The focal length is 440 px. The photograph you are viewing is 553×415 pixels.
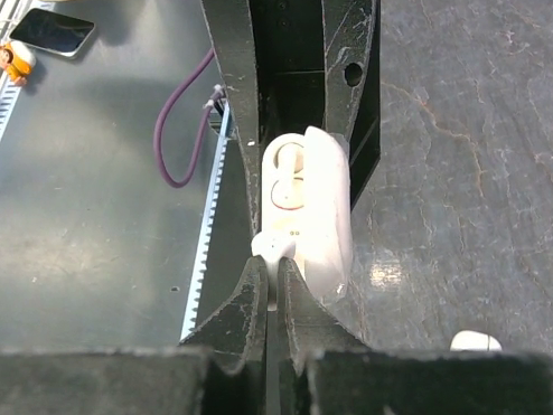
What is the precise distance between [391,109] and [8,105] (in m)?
0.565

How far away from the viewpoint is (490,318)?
16.61 inches

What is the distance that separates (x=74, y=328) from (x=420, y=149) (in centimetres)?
44.9

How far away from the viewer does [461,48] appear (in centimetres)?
54.8

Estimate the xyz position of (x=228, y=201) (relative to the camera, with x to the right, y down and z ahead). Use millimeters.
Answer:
(-57, -7, 525)

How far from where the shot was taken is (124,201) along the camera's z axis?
555 millimetres

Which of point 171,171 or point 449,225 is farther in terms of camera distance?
point 171,171

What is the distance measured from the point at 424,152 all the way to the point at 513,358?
0.499 meters

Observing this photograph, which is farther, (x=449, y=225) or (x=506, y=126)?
(x=506, y=126)

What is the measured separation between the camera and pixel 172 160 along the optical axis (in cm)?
56.4

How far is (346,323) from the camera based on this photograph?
447mm

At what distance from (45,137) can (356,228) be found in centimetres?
45.8

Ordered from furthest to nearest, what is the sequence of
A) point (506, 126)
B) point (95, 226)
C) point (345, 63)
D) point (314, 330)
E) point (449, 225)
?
1. point (95, 226)
2. point (506, 126)
3. point (449, 225)
4. point (345, 63)
5. point (314, 330)

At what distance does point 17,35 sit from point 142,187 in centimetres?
39.1

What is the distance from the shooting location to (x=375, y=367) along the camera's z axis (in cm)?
3.3

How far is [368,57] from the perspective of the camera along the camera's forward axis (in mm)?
177

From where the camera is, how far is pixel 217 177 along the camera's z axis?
0.541 meters

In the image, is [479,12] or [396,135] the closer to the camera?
[396,135]

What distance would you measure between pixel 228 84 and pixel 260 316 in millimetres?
124

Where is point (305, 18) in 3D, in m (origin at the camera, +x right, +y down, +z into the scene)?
(0.012, -0.082, 0.190)

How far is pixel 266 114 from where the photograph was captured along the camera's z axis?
0.196 m

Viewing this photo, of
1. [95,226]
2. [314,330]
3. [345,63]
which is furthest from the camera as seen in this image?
[95,226]

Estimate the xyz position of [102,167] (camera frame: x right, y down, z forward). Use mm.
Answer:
(-232, -54, 583)
